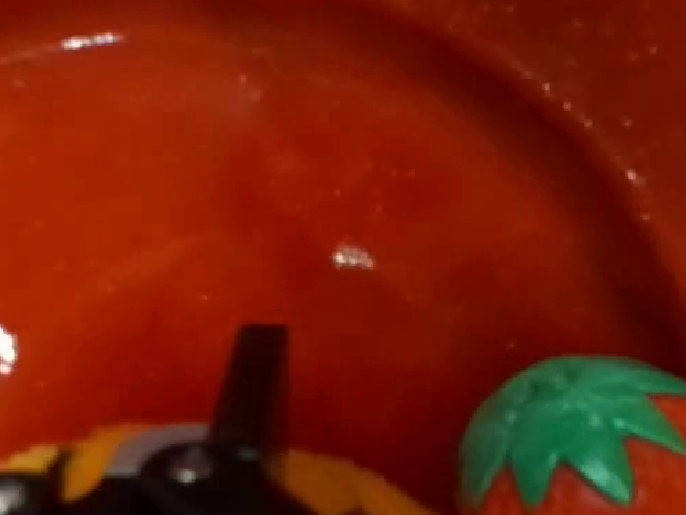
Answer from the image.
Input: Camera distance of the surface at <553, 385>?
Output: 15.5 centimeters
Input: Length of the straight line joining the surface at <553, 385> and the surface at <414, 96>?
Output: 5.0 centimeters
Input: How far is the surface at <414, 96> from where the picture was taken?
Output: 15.6 centimeters
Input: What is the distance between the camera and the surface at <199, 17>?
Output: 15.5 centimeters
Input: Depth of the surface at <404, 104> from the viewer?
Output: 15.7 centimeters
